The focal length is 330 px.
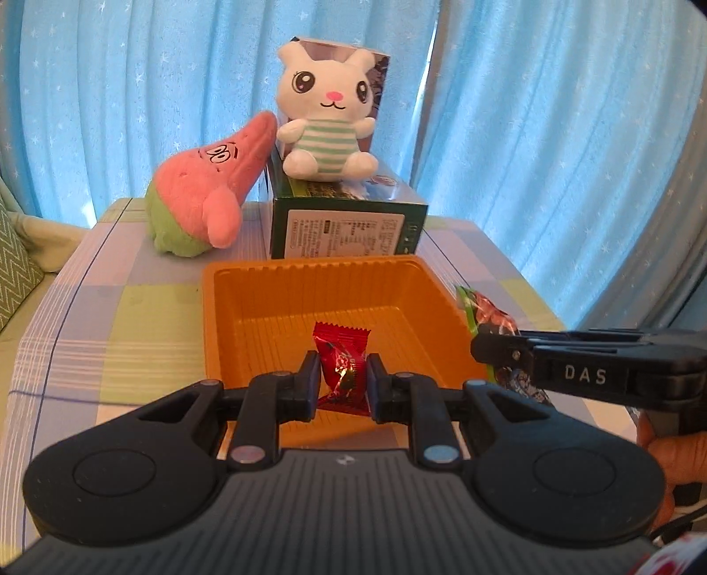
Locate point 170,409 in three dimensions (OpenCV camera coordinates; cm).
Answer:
(-4.8, 3.5, 7.6)

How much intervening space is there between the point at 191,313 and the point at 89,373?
0.474ft

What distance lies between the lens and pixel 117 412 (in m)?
0.239

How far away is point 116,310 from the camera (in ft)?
1.074

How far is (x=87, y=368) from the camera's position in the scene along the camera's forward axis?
26.0cm

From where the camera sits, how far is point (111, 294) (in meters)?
0.344

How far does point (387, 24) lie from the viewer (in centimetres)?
46.7

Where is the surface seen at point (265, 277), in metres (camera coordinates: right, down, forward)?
(-0.083, -0.002, 0.337)

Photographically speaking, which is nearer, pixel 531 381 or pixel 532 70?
pixel 531 381

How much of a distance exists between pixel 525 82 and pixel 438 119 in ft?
0.756

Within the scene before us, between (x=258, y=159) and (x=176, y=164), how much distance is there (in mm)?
118

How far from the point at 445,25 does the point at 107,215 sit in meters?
0.713

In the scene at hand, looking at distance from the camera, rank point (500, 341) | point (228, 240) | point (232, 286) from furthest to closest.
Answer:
point (228, 240)
point (232, 286)
point (500, 341)

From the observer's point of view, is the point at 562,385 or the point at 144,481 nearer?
the point at 144,481

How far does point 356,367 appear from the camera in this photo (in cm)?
14.4

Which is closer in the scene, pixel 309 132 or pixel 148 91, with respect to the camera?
pixel 309 132

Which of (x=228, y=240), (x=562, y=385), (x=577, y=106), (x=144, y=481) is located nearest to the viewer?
(x=144, y=481)

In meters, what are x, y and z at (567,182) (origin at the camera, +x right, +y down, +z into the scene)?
(0.551, -0.240, 0.657)

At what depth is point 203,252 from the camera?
1.459ft

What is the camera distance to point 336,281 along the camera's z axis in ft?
1.229

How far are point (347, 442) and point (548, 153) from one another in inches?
29.74

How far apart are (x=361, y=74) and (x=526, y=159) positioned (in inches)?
20.79

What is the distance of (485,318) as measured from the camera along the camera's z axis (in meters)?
0.199
